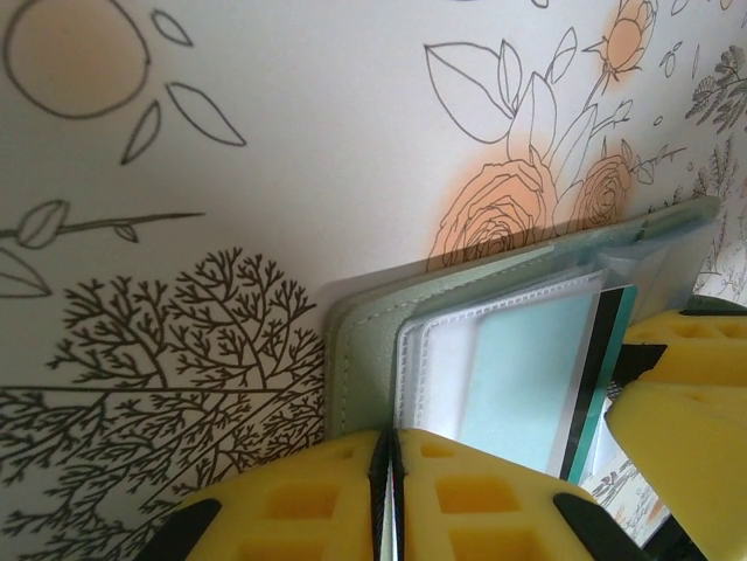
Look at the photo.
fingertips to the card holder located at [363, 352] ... 2.6 centimeters
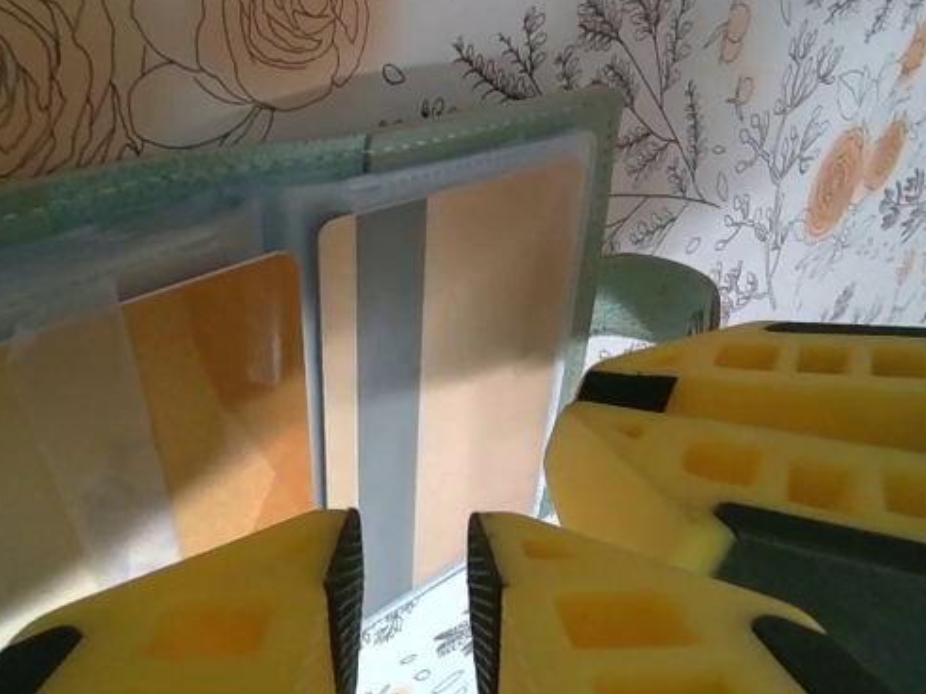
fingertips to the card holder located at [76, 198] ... 5.9 centimeters
